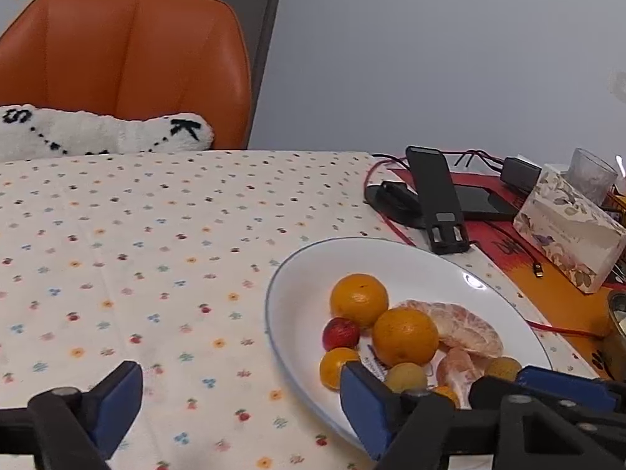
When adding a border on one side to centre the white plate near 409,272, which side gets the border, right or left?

right

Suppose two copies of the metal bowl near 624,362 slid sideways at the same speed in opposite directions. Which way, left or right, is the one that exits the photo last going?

left

